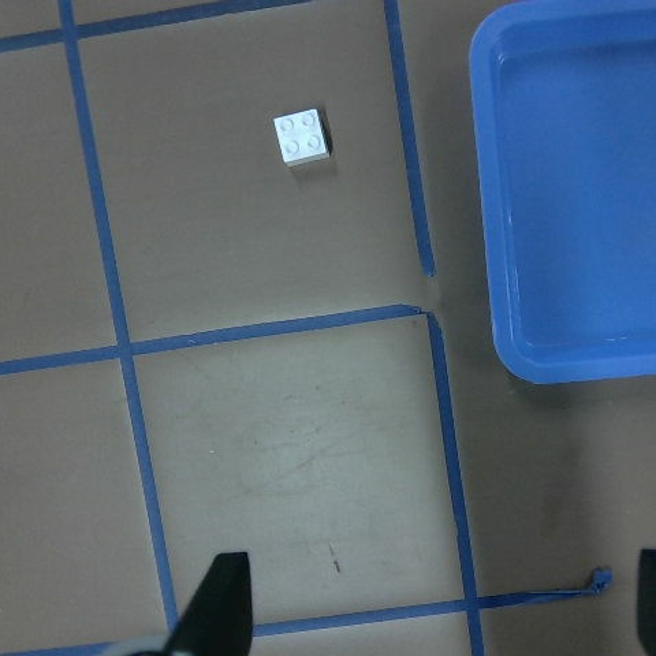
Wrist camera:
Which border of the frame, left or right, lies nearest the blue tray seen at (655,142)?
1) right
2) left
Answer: 1)
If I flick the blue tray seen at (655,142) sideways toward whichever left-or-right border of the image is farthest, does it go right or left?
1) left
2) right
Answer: 1)
